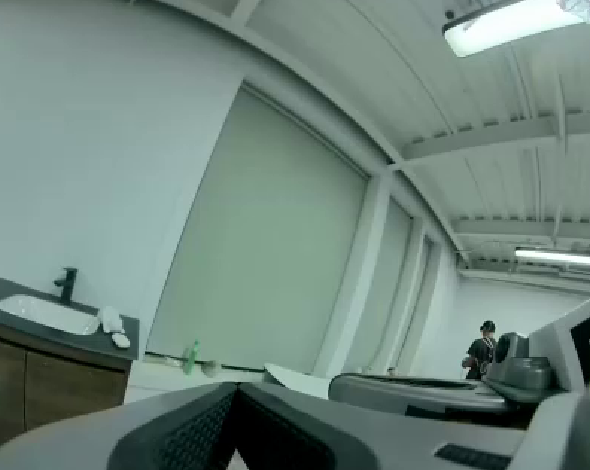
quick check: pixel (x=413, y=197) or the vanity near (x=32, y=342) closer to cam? vanity near (x=32, y=342)
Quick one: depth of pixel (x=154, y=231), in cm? 101
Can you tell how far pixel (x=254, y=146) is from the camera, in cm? 159
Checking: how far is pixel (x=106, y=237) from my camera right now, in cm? 85
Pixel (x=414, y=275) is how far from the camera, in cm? 280
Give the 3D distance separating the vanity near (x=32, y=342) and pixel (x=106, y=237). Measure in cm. 63
